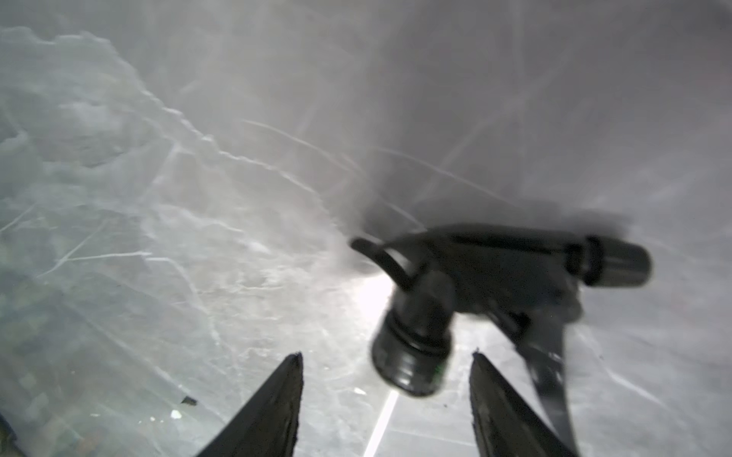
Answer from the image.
Q: Tell me the distance from the viewpoint to pixel x=390, y=36. (Unit: mm)
A: 87 millimeters.
Q: What is the depth value of pixel x=585, y=313? (Unit: mm)
A: 97 millimeters.
Q: distance camera pixel x=505, y=108
(Unit: mm)
A: 84 millimeters.
Q: Pixel x=406, y=164 is how far from the camera? (Unit: mm)
A: 98 millimeters.
Q: In three-dimensional space, how far apart are pixel x=406, y=164 and pixel x=143, y=34? (Unit: mm)
A: 128 millimeters.
Q: Less than 50 millimeters from the camera: is that where pixel x=143, y=34 is? Yes or no?
A: No.
